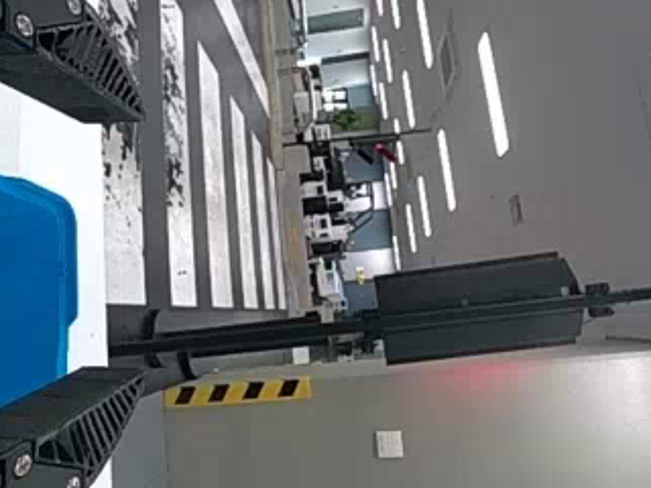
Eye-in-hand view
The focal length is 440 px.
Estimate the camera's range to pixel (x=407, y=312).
166.2 centimeters
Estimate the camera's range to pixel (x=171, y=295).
260.6 centimeters
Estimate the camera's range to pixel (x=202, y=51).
366.1 centimeters
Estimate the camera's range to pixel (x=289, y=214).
661.8 centimeters
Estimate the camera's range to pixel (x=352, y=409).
225.5 centimeters
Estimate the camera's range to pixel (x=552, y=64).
331.8 centimeters
